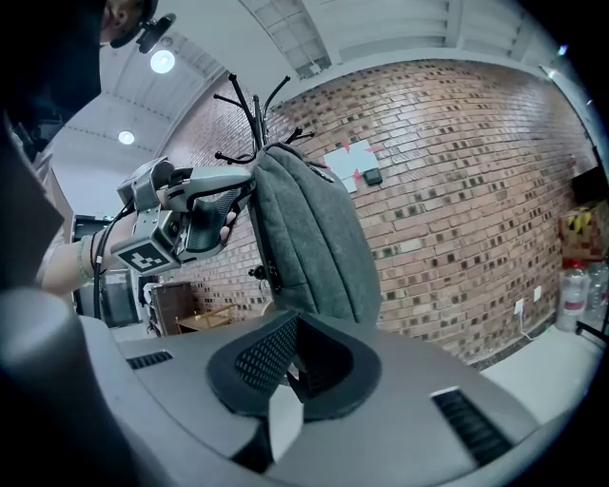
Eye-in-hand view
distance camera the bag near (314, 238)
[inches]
7 inches.
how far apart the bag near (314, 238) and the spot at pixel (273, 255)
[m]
0.06 meters.
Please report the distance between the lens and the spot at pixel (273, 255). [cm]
18 centimeters.
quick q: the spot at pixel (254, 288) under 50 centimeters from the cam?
No.
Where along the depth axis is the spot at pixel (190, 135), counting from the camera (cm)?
204 centimeters.
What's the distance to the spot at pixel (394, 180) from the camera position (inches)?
28 inches.
